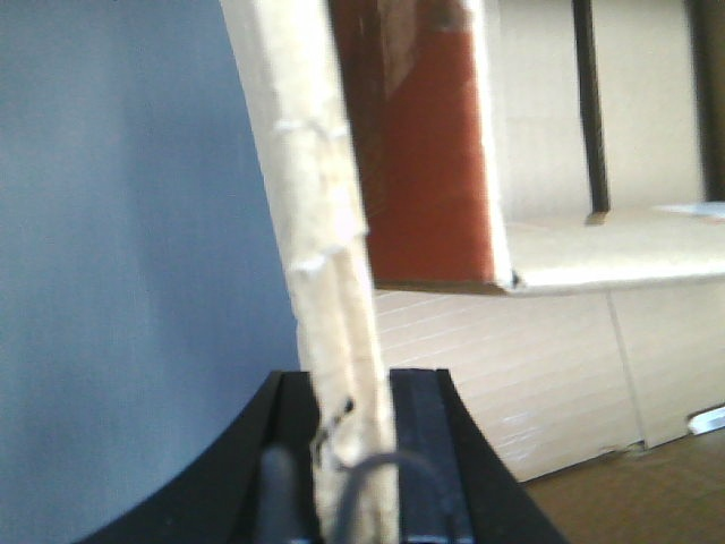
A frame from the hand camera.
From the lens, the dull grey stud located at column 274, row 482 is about eight centimetres away.
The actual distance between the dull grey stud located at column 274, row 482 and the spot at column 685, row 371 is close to thirty-one centimetres.
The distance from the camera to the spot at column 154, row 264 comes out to fifty centimetres.
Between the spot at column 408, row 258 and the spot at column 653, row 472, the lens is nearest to the spot at column 408, row 258.
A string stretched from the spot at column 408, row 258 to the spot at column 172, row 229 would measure thirty-nine centimetres.
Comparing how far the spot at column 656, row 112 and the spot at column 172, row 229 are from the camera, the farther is the spot at column 172, row 229.
